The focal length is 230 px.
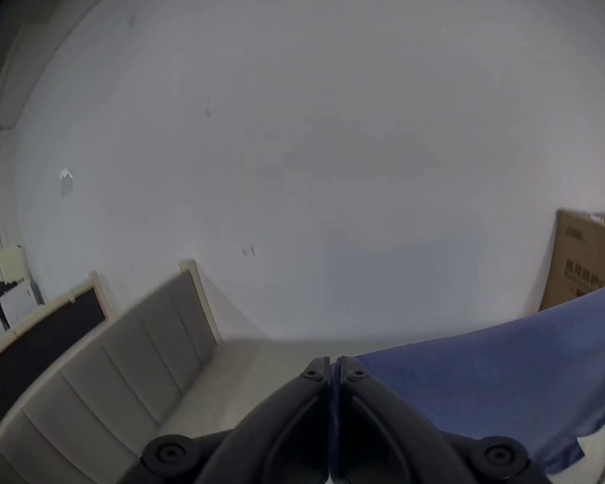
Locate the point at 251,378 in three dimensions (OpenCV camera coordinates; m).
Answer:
(-0.191, 0.469, 0.718)

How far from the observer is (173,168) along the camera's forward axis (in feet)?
2.741

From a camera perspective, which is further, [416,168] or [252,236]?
[252,236]

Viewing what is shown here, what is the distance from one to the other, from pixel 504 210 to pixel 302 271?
0.786 metres

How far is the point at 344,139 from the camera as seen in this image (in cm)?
69.0

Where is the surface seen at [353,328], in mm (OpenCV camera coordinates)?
(197, 343, 864)

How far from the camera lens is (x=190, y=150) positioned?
0.802 meters

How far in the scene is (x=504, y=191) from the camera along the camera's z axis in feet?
1.981

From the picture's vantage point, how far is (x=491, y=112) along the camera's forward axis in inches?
21.35

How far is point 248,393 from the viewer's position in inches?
25.62

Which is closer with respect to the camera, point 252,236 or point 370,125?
point 370,125

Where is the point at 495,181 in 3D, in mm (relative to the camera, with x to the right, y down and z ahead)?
(651, -228, 605)

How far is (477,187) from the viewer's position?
62.9cm

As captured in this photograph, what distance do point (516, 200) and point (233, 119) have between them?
3.477ft

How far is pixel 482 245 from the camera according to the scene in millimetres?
673

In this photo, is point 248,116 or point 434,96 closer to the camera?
point 434,96

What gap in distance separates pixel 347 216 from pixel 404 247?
8.85 inches

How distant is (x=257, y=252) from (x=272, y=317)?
0.280 metres

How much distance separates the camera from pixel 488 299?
71.3 centimetres

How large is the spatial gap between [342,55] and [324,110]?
0.707 ft

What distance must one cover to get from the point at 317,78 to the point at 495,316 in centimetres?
115.1
